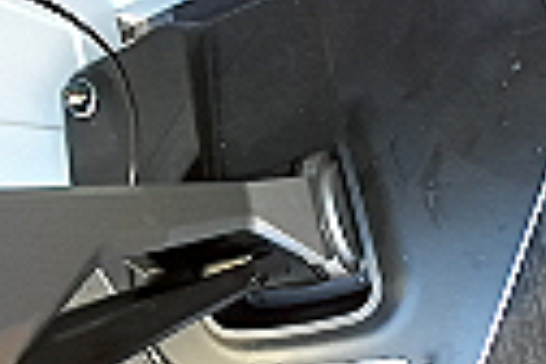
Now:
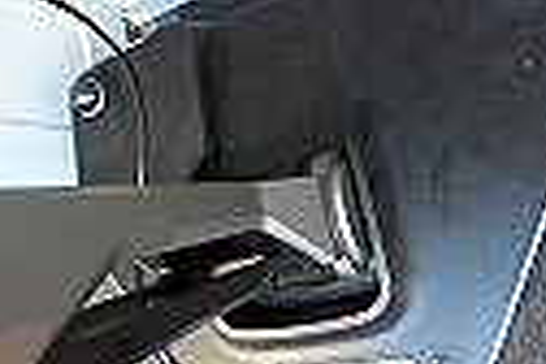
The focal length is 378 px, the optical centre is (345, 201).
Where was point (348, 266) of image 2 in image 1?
[339, 266]
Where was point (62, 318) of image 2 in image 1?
[44, 318]
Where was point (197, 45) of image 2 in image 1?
[189, 45]
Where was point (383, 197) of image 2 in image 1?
[374, 197]
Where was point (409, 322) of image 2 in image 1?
[400, 322]
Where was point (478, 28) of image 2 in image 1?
[469, 28]
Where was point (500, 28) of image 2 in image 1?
[490, 29]
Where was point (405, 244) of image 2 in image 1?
[396, 244]
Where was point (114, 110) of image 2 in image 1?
[106, 110]
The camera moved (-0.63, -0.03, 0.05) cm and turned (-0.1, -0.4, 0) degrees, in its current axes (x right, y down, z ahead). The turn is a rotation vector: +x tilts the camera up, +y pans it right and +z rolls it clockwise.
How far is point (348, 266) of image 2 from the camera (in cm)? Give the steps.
In image 1: (339, 266)
Lens distortion: small
Without the rotation = (339, 266) rotated by (0.1, 0.4, 0) degrees = (342, 265)
Disparity in x = 342 − 348 = -6 px, too small to triangulate
Depth by eye ≈ 34.9 cm
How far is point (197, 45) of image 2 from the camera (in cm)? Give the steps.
In image 1: (189, 45)
Lens distortion: small
Without the rotation = (189, 45) rotated by (0.1, 0.4, 0) degrees = (192, 45)
Disparity in x = 192 − 197 = -5 px, too small to triangulate
Depth by eye ≈ 50.8 cm
